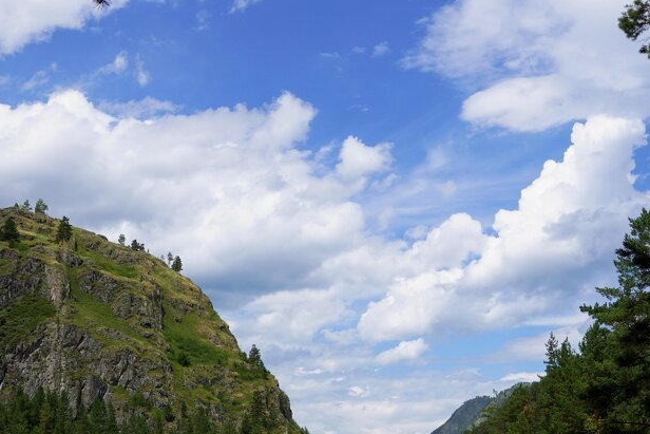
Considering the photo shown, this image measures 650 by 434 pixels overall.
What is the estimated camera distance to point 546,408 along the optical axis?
258ft

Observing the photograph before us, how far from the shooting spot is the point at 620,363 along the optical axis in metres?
36.1

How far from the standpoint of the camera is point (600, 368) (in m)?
40.2

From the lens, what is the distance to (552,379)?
245 feet

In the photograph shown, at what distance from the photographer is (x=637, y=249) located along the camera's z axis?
927 cm
